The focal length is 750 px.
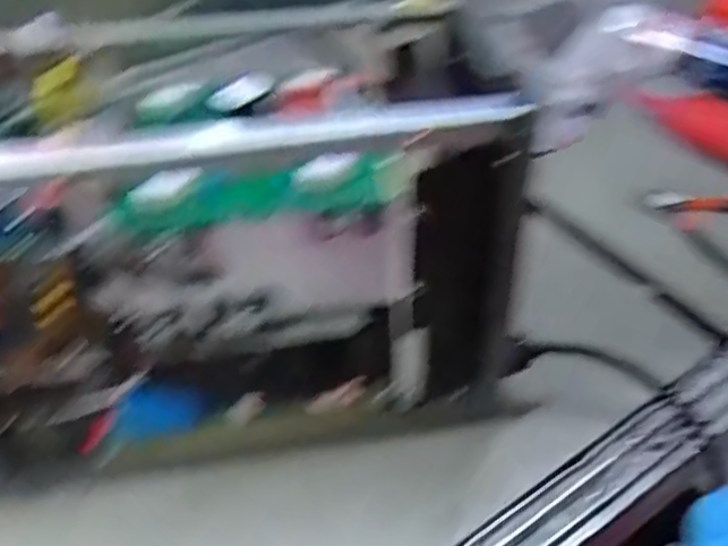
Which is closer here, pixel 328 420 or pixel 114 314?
pixel 114 314

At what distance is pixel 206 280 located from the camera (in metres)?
0.407

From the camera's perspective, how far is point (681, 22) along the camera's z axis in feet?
2.628

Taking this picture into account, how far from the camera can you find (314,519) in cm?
46.0

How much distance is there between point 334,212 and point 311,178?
23 mm

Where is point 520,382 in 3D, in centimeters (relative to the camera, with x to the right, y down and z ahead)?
(10.5, 7.3, 50.0)

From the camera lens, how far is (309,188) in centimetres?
37.1

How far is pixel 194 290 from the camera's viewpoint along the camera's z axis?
1.335ft

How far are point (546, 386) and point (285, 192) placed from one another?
0.236 m

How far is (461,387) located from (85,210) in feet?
0.877

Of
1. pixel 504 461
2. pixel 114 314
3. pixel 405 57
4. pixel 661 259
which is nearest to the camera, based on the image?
pixel 114 314

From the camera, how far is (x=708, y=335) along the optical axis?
57.8 centimetres

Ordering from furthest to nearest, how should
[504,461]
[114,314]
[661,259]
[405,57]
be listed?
1. [661,259]
2. [504,461]
3. [405,57]
4. [114,314]

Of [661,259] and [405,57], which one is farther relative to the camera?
[661,259]

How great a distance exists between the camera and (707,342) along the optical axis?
0.575 m

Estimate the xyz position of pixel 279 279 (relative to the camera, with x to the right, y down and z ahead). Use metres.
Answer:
(-0.047, 0.003, 0.416)

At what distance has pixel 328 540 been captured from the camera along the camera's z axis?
1.496ft

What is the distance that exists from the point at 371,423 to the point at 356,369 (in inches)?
1.65

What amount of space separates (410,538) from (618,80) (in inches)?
21.19

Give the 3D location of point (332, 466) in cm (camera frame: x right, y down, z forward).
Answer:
(-2.0, 12.3, 48.1)

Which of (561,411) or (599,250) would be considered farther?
(599,250)

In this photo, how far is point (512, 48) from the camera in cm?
80.0

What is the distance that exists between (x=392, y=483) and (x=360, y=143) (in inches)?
9.44
